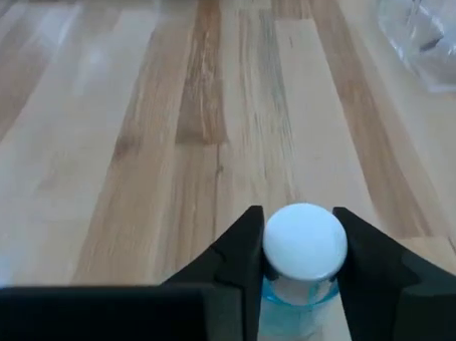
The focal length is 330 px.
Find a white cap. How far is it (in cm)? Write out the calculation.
Location: (303, 238)
Edges: (263, 241), (347, 241)
Size in pixels = 347 − 263 = 84 px
Physical size ≈ 2.2 cm
Distance = focal length × physical size / size in pixels = 330 × 2.2 / 84 = 8.6 cm
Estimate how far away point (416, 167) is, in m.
0.224
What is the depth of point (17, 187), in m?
0.216
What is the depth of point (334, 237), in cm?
8.4
